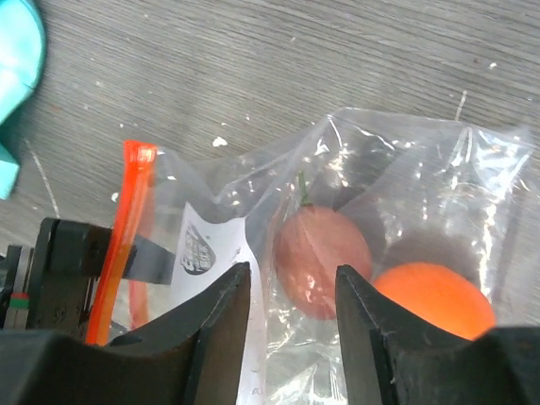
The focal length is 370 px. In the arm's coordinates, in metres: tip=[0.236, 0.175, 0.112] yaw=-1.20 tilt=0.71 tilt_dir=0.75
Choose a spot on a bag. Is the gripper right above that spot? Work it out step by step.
Bag: at (432, 191)
Where the gripper would land: (340, 220)
Gap right in the picture ~ 0.056 m
Gap up in the picture ~ 0.021 m
Picture right, in the arm's axes = (cos(yaw), sin(yaw)) = (cos(-1.20), sin(-1.20)) = (0.362, -0.932)
Picture up, in the arm's axes = (-sin(yaw), cos(yaw)) = (0.932, 0.362)
Move = gap right * picture right + gap up * picture up = 0.056 * (0.362, -0.932) + 0.021 * (0.932, 0.362) = (0.040, -0.045) m
Target = tip + move = (0.236, 0.175) + (0.040, -0.045) = (0.276, 0.130) m
Length of the move = sqrt(0.040**2 + (-0.045)**2) = 0.060 m
Lined up (within 0.02 m)? 0.060 >= 0.02, so no
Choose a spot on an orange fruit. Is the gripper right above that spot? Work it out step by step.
Orange fruit: at (435, 293)
Where the gripper would land: (340, 220)
Gap right in the picture ~ 0.058 m
Gap up in the picture ~ -0.024 m
Picture right, in the arm's axes = (cos(yaw), sin(yaw)) = (cos(-1.20), sin(-1.20)) = (0.362, -0.932)
Picture up, in the arm's axes = (-sin(yaw), cos(yaw)) = (0.932, 0.362)
Move = gap right * picture right + gap up * picture up = 0.058 * (0.362, -0.932) + (-0.024) * (0.932, 0.362) = (-0.001, -0.063) m
Target = tip + move = (0.236, 0.175) + (-0.001, -0.063) = (0.235, 0.112) m
Length of the move = sqrt((-0.001)**2 + (-0.063)**2) = 0.063 m
Lined up (within 0.02 m)? 0.063 >= 0.02, so no
